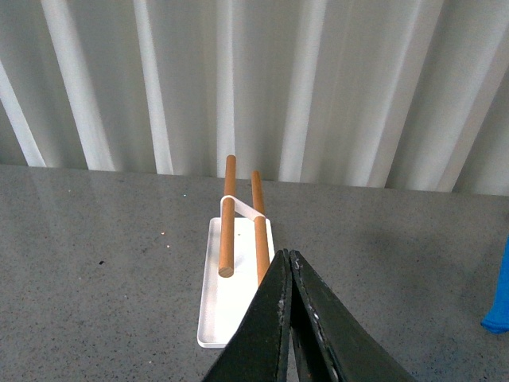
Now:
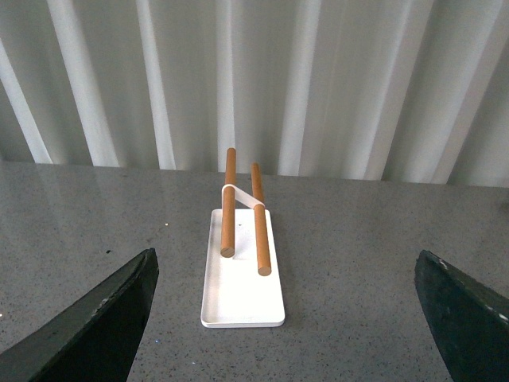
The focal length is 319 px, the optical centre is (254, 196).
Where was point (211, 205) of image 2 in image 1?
[209, 213]
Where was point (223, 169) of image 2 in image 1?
[223, 175]
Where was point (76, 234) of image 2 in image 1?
[68, 243]
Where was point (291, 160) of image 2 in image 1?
[293, 165]
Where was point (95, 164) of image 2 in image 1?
[90, 167]
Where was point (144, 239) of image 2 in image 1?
[139, 249]
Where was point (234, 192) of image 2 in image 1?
[233, 204]
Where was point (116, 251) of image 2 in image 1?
[109, 263]
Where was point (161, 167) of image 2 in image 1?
[159, 172]
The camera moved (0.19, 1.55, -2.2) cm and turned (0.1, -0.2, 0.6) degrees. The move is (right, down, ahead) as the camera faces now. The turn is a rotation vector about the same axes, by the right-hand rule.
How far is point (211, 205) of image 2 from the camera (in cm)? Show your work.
In image 1: (209, 213)
Lens distortion: small
With the camera's turn undone = (209, 213) rotated by (-0.1, 0.2, -0.6) degrees = (210, 214)
Parallax in y = 214 - 205 = 9 px, too small to triangulate
Depth by eye ≈ 62.3 cm
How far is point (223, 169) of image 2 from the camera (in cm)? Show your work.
In image 1: (223, 175)
Lens distortion: small
With the camera's turn undone = (223, 175) rotated by (-0.1, 0.2, -0.6) degrees = (224, 176)
Parallax in y = 176 - 169 = 7 px, too small to triangulate
Depth by eye ≈ 75.1 cm
